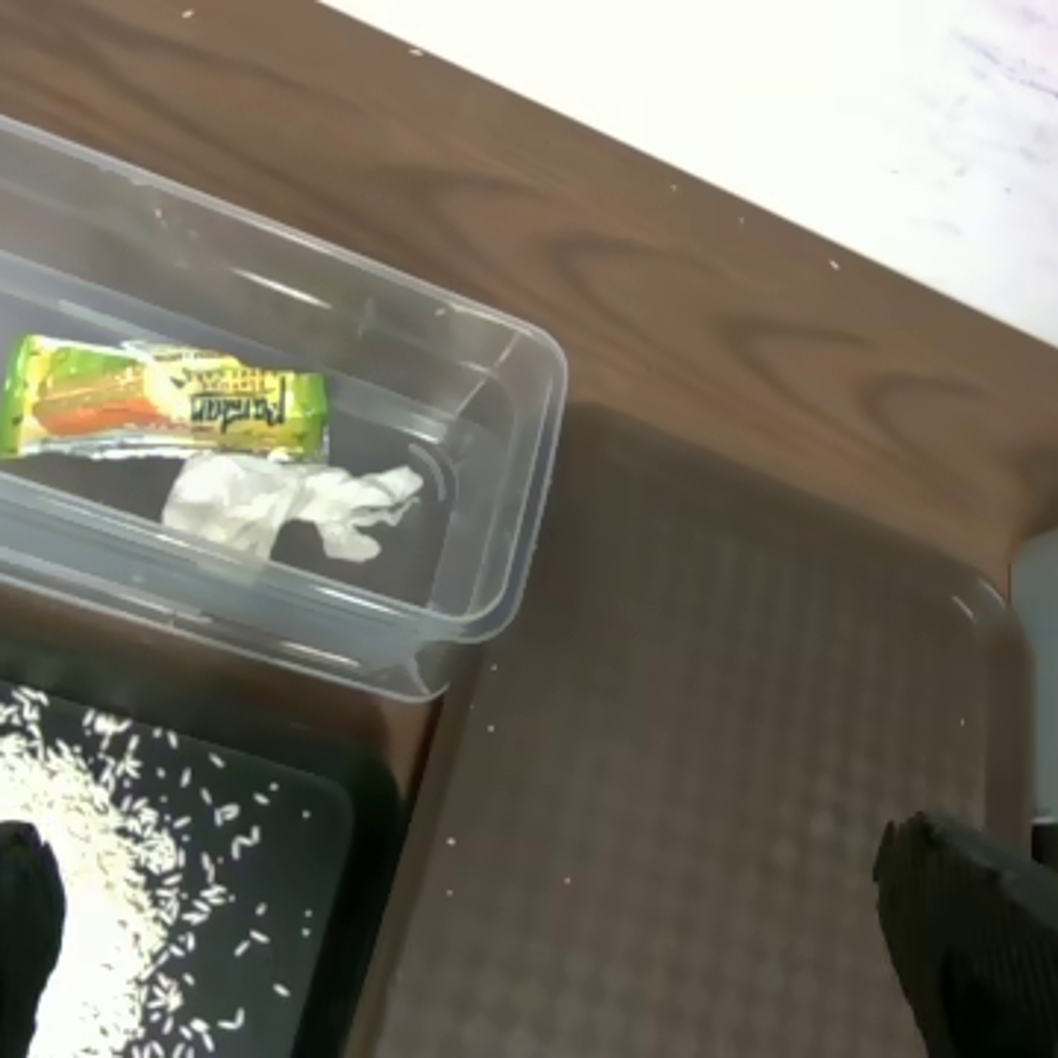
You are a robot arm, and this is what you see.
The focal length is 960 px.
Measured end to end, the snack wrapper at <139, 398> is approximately five inches.
